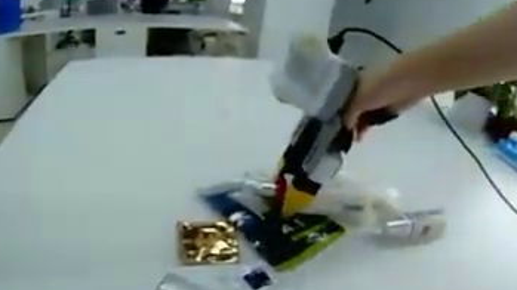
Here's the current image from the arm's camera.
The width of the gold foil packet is 62 mm.
